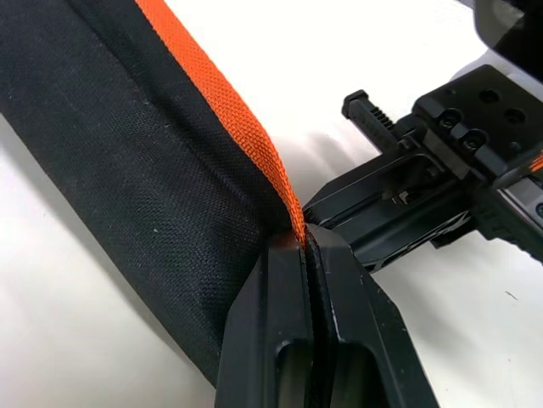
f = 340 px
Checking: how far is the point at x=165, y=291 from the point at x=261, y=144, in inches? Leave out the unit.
1.9
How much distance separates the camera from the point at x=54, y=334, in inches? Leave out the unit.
3.9
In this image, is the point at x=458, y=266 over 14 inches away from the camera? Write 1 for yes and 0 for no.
0
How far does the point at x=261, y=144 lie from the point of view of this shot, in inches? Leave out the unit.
3.9
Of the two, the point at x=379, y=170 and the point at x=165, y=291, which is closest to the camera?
point at x=165, y=291
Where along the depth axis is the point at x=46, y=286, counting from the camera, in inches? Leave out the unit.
4.2
